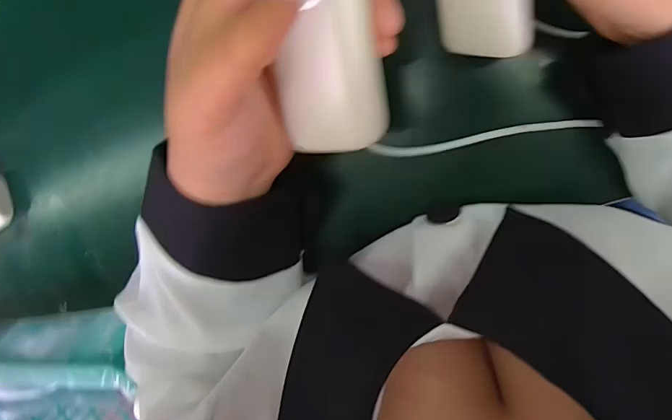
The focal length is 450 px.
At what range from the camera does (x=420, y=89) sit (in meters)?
0.292

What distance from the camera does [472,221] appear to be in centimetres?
22.2

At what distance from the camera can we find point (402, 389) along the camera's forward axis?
0.181 metres

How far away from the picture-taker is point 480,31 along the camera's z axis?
174 mm

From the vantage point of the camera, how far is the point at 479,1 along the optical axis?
164mm

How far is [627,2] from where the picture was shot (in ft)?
0.381

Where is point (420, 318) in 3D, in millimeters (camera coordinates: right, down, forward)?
(34, 45, 178)

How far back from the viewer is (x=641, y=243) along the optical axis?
0.559ft

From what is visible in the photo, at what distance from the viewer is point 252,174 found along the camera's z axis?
0.589 ft

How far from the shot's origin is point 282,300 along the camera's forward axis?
24.8 centimetres

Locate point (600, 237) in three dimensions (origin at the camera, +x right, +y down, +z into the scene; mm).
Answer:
(121, 15, 180)
